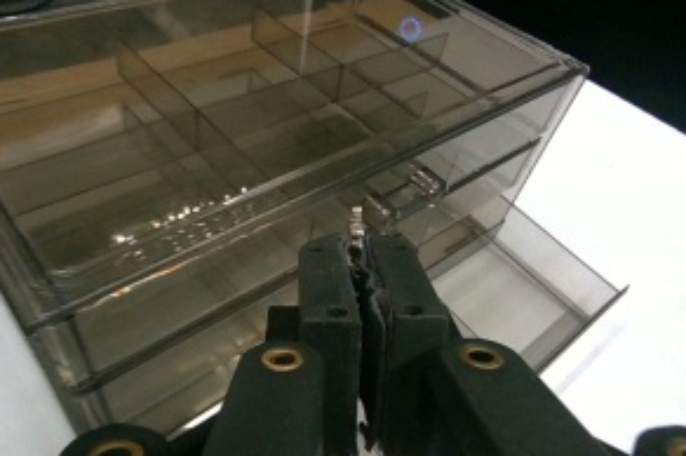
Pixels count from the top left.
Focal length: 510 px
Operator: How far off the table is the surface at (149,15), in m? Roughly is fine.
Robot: Roughly 0.10 metres.
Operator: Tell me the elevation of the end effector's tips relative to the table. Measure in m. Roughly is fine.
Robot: Roughly 0.11 metres.
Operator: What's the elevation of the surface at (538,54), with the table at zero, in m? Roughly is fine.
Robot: Roughly 0.10 metres.
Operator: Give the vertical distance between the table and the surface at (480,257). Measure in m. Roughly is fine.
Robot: Roughly 0.00 metres.
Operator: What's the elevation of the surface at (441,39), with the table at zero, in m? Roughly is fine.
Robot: Roughly 0.09 metres.
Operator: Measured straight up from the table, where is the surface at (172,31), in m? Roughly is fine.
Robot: Roughly 0.09 metres.
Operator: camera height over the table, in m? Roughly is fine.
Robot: Roughly 0.20 metres.
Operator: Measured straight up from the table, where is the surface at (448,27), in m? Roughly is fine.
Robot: Roughly 0.10 metres.
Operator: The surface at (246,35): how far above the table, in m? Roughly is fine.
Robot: Roughly 0.08 metres.
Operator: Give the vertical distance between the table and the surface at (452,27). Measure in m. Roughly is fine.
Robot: Roughly 0.10 metres.
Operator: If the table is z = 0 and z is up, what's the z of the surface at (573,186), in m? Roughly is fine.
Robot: Roughly 0.00 metres.
